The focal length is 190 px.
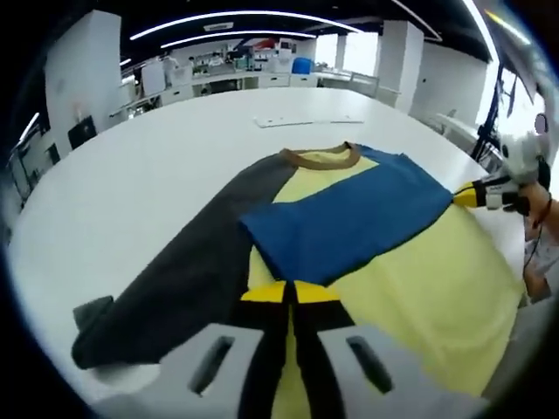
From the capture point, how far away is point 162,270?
127 mm

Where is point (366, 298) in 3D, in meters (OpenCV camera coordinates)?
(0.065, 0.076, 0.127)

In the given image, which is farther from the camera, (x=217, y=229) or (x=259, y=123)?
(x=259, y=123)

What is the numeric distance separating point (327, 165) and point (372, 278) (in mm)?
172

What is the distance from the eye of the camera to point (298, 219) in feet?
0.596

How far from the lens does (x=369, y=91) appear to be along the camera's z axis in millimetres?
2089

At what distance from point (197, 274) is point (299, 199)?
0.428ft

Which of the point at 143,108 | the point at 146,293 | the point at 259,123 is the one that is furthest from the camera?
the point at 143,108

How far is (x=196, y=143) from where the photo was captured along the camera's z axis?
319mm

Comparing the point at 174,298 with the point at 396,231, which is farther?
the point at 396,231

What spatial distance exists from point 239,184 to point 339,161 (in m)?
0.152

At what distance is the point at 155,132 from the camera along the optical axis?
1.311ft

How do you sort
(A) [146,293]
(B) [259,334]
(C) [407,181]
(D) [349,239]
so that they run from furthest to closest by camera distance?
(C) [407,181], (D) [349,239], (A) [146,293], (B) [259,334]

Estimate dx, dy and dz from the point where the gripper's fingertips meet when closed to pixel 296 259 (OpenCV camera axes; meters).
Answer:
(0.010, -0.005, 0.025)

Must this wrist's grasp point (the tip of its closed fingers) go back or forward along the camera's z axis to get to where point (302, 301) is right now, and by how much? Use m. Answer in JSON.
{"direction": "back", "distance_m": 0.038}

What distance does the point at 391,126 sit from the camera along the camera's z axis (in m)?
0.478

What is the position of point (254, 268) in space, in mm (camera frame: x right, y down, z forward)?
(-27, 52, 143)

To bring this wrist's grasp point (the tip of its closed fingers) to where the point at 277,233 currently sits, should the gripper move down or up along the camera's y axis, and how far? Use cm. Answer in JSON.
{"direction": "up", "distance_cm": 2.5}

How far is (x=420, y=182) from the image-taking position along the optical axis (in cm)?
24.2

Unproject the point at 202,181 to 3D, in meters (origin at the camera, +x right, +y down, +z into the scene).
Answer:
(-0.117, -0.033, 0.231)

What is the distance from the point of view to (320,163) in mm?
261

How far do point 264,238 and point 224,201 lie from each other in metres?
0.071

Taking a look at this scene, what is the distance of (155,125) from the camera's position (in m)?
0.452

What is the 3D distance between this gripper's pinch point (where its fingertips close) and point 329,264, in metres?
0.045

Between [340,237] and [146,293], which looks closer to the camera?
[146,293]

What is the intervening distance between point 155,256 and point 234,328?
13.9 centimetres

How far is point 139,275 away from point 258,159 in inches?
8.87
